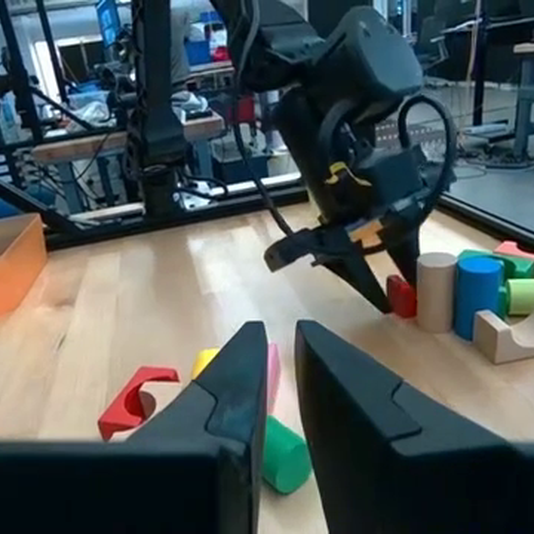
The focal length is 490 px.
**For this image, determine the depth of the blue cylinder at (476,269). I need it in centimeters. Return JSON.**
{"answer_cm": 36.0}

**Give the horizontal offset in the image from the fingertips to the blue cylinder at (476,269). I need it in centimeters. Return JSON. Use signs: + is right.**
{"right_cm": 17.3}

**what's the forward distance to the green block at (516,266) from the fingertips along the tool axis
I need it in centimeters. Return JSON.**
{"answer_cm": 29.5}

**In which direction and by how much should the end effector translate sideways to align with the green block at (516,266) (centimeters)? Return JSON. Use signs: + is right.**
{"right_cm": 23.6}

